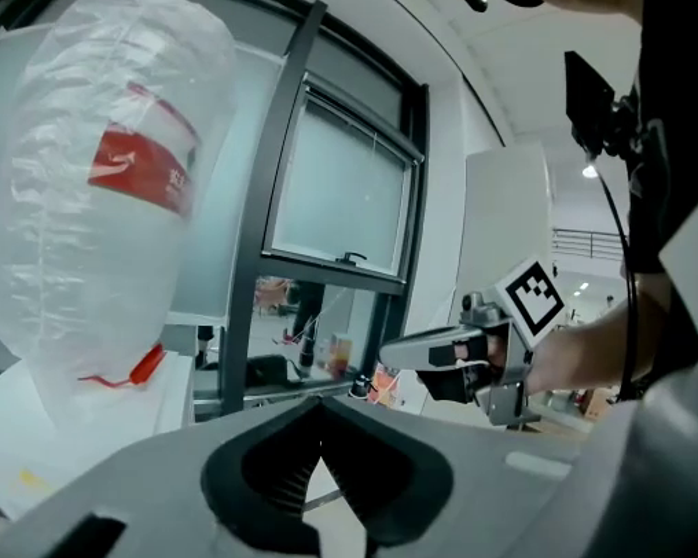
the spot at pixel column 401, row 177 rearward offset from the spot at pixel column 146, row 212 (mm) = 1122
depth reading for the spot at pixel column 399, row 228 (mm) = 1251
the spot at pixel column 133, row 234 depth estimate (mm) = 129
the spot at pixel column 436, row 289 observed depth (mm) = 1133
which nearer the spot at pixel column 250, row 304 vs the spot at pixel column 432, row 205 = spot at pixel column 250, row 304
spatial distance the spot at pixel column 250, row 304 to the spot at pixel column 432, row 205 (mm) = 1145
